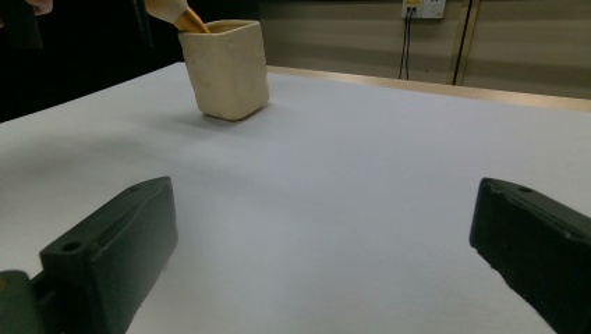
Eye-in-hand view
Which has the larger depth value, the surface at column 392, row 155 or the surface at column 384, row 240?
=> The surface at column 392, row 155
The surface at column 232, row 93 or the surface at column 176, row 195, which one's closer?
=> The surface at column 176, row 195
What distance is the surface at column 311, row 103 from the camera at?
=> 0.419 metres
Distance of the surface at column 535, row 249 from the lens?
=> 0.065 metres
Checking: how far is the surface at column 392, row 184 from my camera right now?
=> 0.259 metres
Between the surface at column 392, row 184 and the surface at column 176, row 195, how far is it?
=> 0.191 metres
